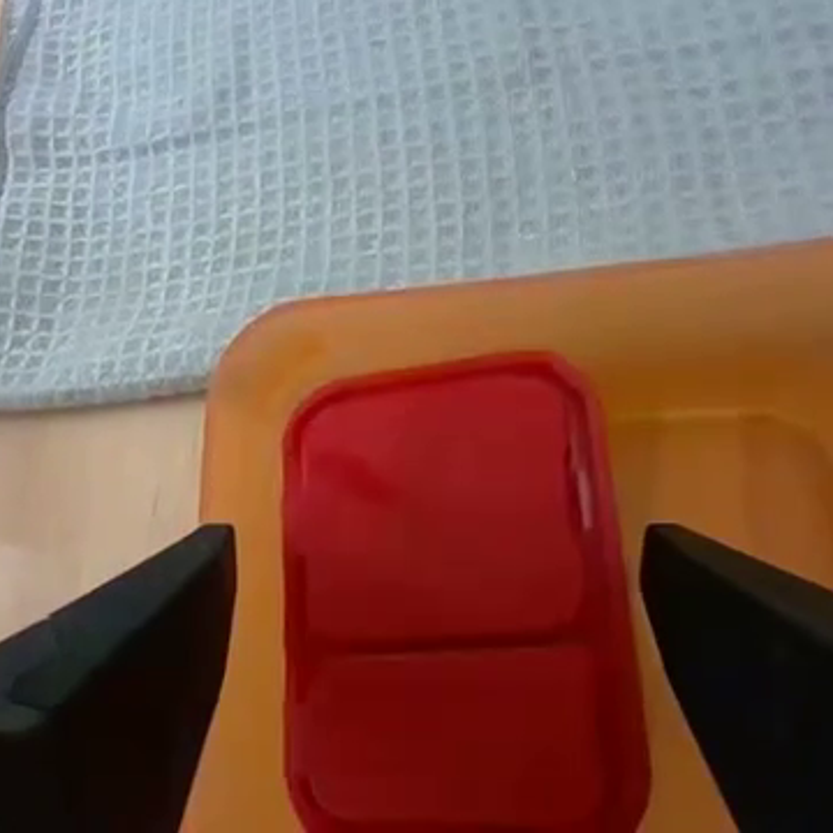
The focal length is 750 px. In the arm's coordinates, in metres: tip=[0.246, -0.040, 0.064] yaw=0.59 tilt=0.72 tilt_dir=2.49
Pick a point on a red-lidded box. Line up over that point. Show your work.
Red-lidded box: pixel (468, 720)
Where the gripper would land: (443, 554)
Offset right in the image ≈ 0.004 m
Offset up in the image ≈ -0.022 m
Image right, in the arm's axes = (cos(yaw), sin(yaw)) = (cos(0.59), sin(0.59)) = (0.831, 0.556)
Image up, in the arm's axes = (-sin(yaw), cos(yaw)) = (-0.556, 0.831)
Move = offset right * image right + offset up * image up = 0.004 * (0.831, 0.556) + (-0.022) * (-0.556, 0.831) = (0.016, -0.016) m
Target = tip + move = (0.246, -0.040) + (0.016, -0.016) = (0.262, -0.056) m
Distance to move = sqrt(0.016^2 + (-0.016)^2) = 0.023 m
Lined up to begin with (within 0.02 m)? 0.023 >= 0.02, so no
